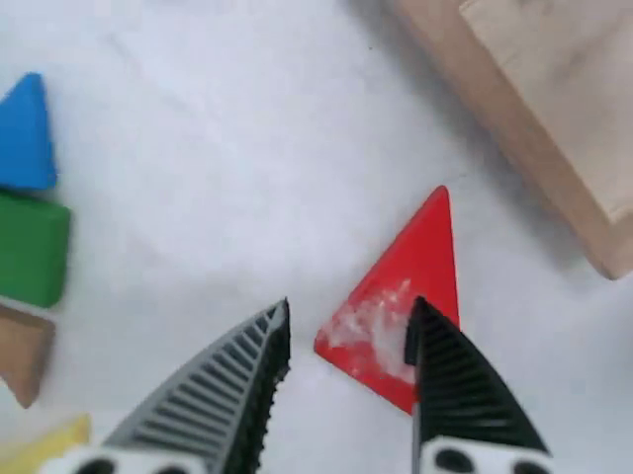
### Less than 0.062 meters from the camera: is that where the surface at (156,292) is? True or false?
false

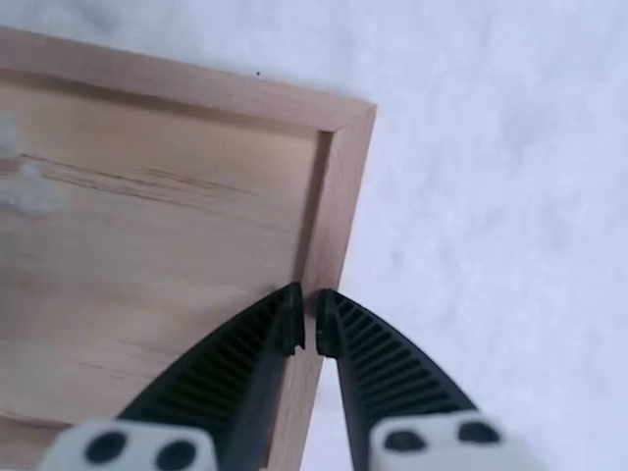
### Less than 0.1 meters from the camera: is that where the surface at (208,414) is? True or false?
true

